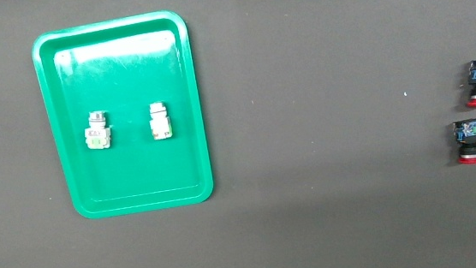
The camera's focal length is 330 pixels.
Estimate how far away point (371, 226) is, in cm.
63.7
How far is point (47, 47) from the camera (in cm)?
55.8
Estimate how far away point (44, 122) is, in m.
0.605
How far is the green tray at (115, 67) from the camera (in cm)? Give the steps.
Real span: about 33.3 cm
Edge pixels: (105, 21), (141, 210)
Span in pixels = sqrt((141 - 105)^2 + (210 - 21)^2) = 192 px
Distance = focal length * real span / span in pixels = 330 * 33.3 / 192 = 57.2 cm
